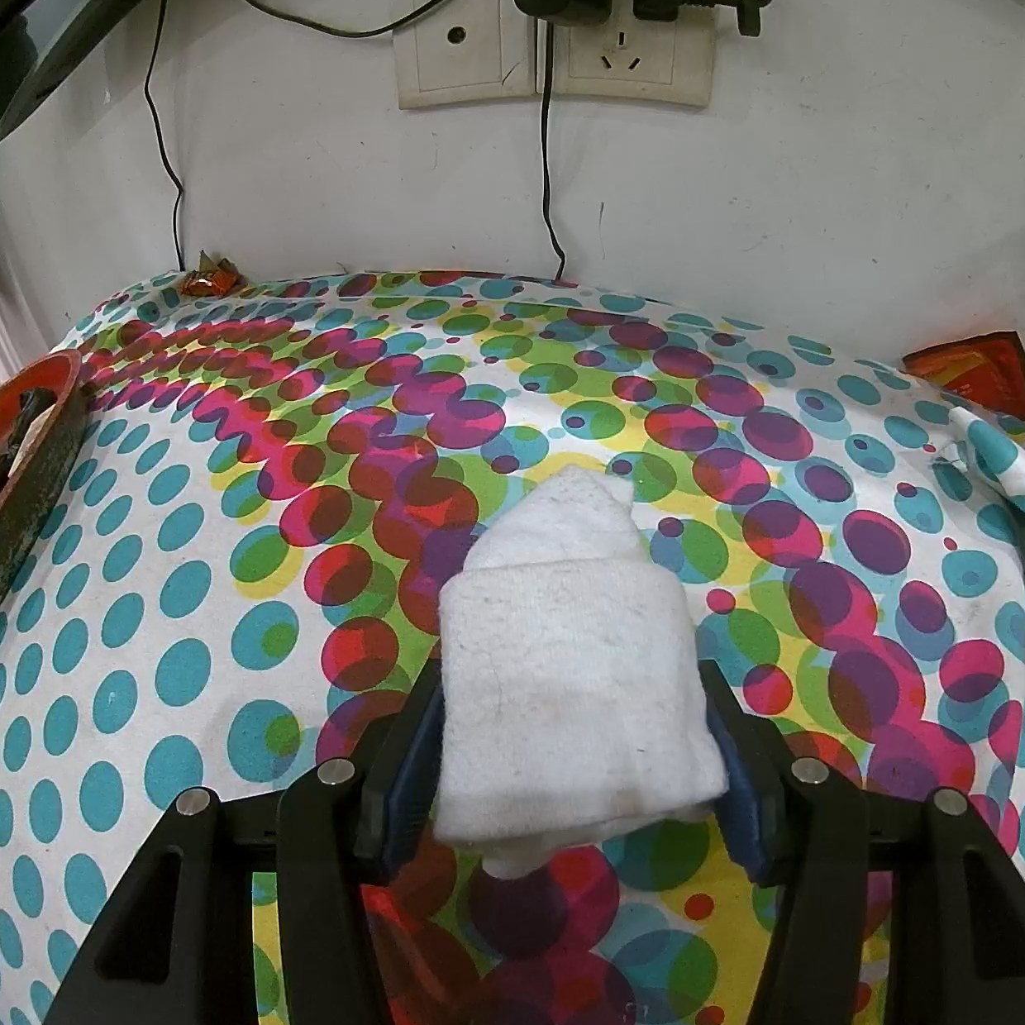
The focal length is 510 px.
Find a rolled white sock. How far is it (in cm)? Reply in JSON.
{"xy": [569, 669], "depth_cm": 8.5}
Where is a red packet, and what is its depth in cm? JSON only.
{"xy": [974, 366], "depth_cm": 19.7}
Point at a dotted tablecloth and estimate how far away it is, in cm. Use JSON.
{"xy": [155, 644], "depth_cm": 12.9}
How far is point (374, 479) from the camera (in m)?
0.173
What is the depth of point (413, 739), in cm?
8.0
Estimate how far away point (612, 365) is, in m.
0.216
